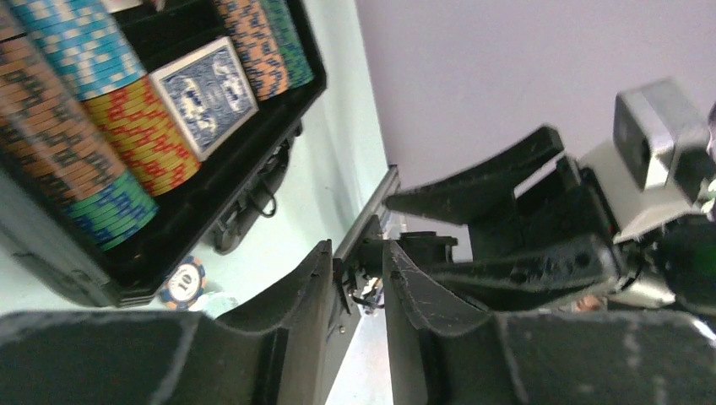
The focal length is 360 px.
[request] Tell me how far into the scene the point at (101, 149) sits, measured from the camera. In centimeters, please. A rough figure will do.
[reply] Close to 18 centimeters.
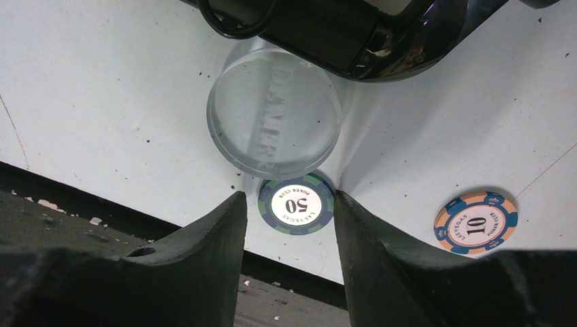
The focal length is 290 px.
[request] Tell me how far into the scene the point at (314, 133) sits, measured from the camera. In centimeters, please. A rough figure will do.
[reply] Close to 13 centimeters.
